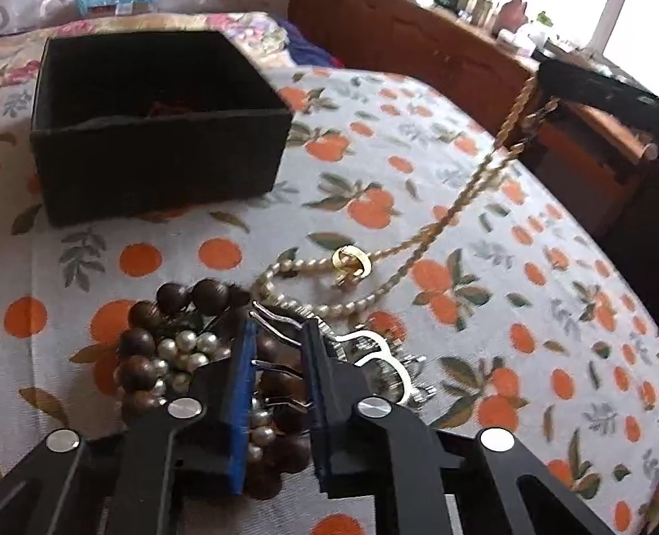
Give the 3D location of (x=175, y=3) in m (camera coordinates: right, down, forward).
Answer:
(-0.741, -1.317, 1.568)

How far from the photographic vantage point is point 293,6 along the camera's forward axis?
1.90m

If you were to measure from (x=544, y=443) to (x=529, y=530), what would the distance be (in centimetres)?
16.1

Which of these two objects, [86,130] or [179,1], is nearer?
[86,130]

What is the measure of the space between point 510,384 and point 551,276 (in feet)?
0.39

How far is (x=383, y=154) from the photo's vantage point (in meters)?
0.30

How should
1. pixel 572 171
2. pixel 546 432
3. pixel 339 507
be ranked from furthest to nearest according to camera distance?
1. pixel 572 171
2. pixel 546 432
3. pixel 339 507

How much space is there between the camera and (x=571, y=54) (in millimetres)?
1212

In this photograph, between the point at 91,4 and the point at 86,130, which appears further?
the point at 91,4

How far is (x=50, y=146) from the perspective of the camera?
0.13m

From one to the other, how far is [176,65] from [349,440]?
0.876 ft

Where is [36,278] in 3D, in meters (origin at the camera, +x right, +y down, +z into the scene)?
(-0.131, 0.008, 0.145)

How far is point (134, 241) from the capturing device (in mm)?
178

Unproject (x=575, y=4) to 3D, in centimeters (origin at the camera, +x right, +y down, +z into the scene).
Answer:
(114.9, -110.4, 123.5)

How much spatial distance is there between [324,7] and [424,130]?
1807 mm

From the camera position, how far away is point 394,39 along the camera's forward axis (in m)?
1.47

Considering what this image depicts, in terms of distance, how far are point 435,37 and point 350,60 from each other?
51.1 centimetres

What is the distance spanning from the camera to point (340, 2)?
1.63 m

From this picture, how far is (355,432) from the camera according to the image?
0.253ft

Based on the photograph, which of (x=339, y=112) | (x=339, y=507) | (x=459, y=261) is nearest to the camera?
(x=339, y=507)

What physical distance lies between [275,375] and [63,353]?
86 millimetres

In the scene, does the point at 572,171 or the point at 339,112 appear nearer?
the point at 339,112

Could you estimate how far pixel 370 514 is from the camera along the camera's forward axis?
0.437ft
